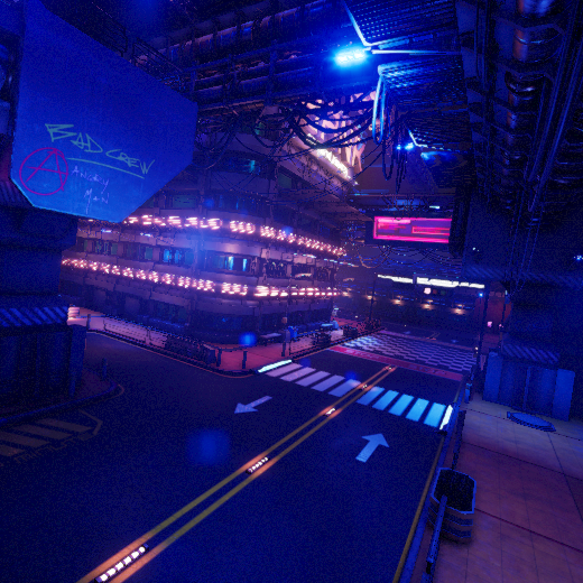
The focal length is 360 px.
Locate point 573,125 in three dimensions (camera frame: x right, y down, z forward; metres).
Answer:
(6.50, -3.88, 8.60)

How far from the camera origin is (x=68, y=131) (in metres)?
11.5

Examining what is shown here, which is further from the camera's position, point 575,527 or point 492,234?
point 492,234

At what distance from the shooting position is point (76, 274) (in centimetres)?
3573

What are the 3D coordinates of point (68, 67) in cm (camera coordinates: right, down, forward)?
(-740, -742, 1119)

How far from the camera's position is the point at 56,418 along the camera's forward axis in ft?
42.6

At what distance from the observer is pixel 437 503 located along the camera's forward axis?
975cm

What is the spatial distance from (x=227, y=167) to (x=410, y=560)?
25.7 meters

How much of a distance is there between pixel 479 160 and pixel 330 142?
6.36 metres

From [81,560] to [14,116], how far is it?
39.1 ft

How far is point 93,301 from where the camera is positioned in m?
34.9

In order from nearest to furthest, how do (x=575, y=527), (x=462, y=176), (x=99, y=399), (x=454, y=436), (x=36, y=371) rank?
(x=575, y=527)
(x=36, y=371)
(x=99, y=399)
(x=454, y=436)
(x=462, y=176)

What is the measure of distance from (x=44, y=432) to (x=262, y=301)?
1870 cm

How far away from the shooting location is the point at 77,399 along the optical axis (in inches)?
566

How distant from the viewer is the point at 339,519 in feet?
33.0

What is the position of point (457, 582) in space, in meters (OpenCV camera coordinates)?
(3.62, 6.37, 8.38)

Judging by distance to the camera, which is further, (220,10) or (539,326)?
(539,326)

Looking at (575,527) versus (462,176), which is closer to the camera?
(575,527)

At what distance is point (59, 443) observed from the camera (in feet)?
37.7

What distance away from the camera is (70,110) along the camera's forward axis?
11.4m

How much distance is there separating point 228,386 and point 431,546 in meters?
13.1

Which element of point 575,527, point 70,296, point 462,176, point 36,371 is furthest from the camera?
point 70,296

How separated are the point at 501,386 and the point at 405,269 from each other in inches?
1815
